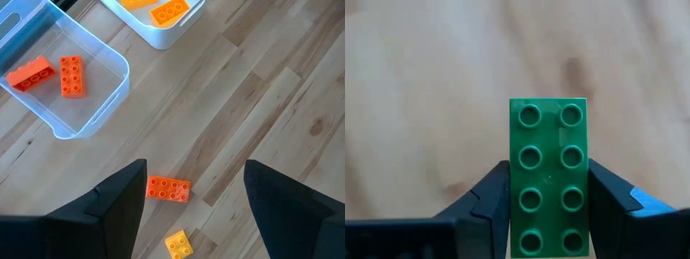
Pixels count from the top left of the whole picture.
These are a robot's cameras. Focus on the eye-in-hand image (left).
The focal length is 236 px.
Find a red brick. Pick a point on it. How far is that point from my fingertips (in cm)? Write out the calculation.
Where the fingertips would meet: at (200, 171), depth ≈ 11.0 cm
Red brick: at (167, 188), depth ≈ 35.4 cm
Forward = object depth - fingertip depth = 35.4 - 11.0 = 24.4 cm
Right of the fingertips ≈ -2.6 cm
Down from the fingertips ≈ 6.7 cm
Distance = √(forward² + right² + down²) = √(24.4² + (-2.6)² + 6.7²) = 25.4 cm
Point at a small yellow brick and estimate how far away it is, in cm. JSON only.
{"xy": [178, 244], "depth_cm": 35.1}
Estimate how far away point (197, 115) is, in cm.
39.1
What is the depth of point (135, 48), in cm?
40.3
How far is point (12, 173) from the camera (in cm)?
36.1
